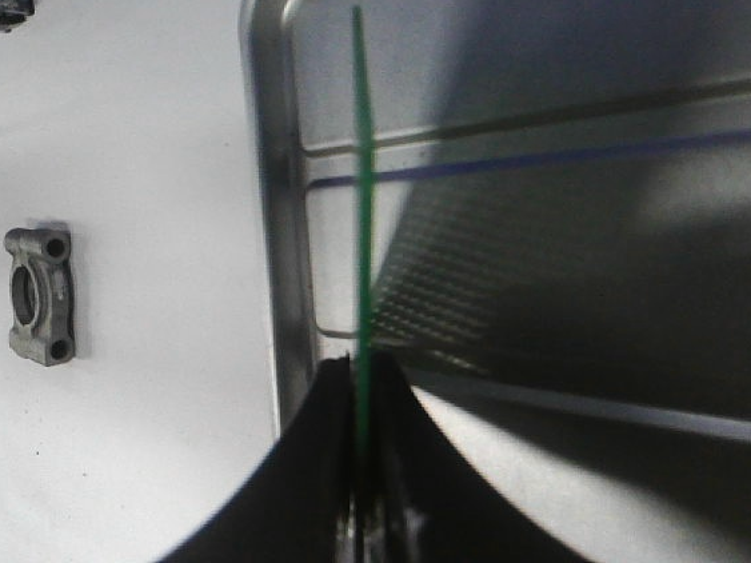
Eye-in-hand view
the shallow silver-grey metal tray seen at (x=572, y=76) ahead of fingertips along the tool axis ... 2 cm
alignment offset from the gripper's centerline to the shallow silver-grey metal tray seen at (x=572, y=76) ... 4 cm to the right, 6 cm up
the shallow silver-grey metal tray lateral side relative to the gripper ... Right
